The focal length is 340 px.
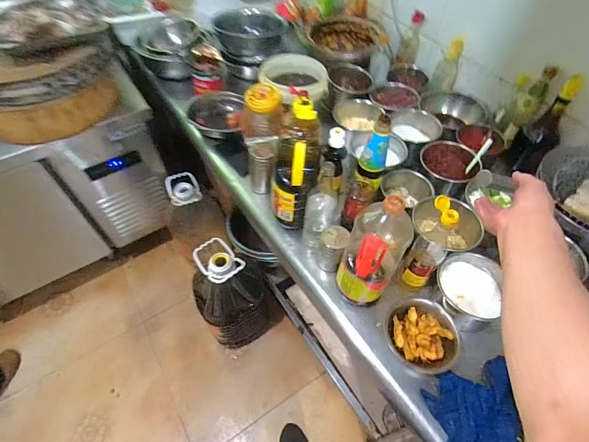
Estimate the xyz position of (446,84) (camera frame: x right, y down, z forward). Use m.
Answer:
(0.517, -0.464, 1.155)

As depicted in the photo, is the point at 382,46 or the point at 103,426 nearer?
the point at 382,46

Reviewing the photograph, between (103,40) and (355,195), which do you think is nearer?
(355,195)

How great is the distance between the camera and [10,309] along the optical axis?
1.437 metres

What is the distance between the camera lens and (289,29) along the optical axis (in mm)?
1322

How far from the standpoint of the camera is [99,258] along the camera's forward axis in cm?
154.9

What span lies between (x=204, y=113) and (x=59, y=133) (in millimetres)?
433

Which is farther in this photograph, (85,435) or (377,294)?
(85,435)

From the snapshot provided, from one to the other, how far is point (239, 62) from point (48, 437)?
1.537m

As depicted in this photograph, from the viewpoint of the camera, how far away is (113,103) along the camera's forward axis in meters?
1.077

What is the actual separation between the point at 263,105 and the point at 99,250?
109.4cm

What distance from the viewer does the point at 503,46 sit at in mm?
1010

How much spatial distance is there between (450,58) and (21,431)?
6.609ft

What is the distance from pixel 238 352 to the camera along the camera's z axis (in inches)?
55.50

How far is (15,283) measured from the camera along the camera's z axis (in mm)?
1433

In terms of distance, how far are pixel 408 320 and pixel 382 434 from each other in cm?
63.9

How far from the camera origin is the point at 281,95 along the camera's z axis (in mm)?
902

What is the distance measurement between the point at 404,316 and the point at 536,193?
1.199 feet

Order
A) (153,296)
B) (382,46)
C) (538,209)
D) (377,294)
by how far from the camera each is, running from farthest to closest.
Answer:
(153,296), (382,46), (377,294), (538,209)

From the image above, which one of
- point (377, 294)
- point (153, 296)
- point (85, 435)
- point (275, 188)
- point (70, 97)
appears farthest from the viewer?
point (153, 296)

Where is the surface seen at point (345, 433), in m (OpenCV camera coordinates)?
(0.196, 0.810, 1.292)

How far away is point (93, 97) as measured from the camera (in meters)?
1.024

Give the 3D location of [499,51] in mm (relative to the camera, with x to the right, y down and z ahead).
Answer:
(617, -510, 1021)
